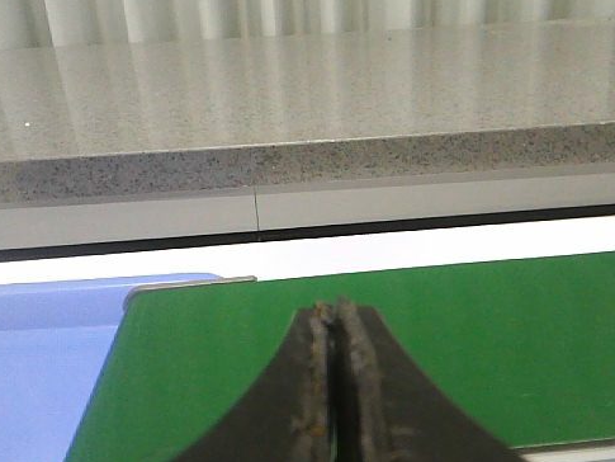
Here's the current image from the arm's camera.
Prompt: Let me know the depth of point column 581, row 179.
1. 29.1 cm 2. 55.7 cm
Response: 2

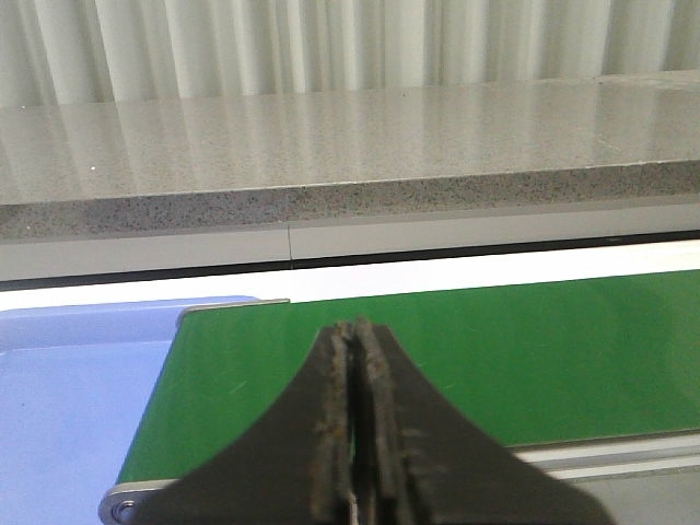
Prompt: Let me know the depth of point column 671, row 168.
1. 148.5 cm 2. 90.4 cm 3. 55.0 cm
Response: 3

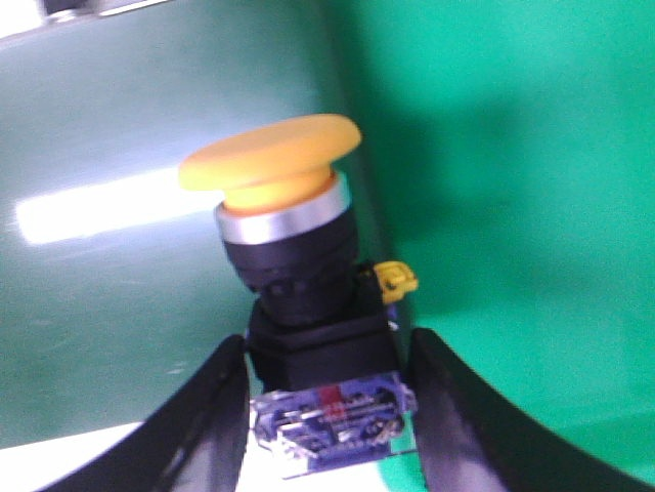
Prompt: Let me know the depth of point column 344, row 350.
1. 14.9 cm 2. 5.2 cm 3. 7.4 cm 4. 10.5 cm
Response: 4

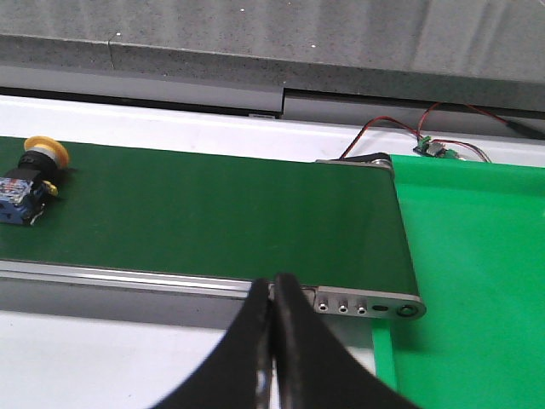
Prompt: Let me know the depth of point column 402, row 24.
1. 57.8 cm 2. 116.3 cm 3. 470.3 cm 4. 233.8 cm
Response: 1

